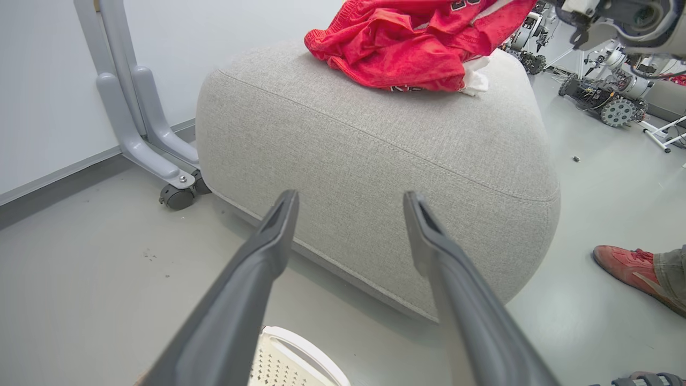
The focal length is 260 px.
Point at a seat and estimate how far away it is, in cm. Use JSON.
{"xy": [375, 139], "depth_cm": 30.7}
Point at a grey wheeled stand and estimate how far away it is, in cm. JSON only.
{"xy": [139, 124], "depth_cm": 57.3}
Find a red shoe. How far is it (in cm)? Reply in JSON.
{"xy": [627, 268], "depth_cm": 62.5}
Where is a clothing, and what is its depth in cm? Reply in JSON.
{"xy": [407, 42], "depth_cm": 31.7}
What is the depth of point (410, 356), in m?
0.43
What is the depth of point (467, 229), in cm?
28.5
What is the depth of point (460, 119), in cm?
33.2
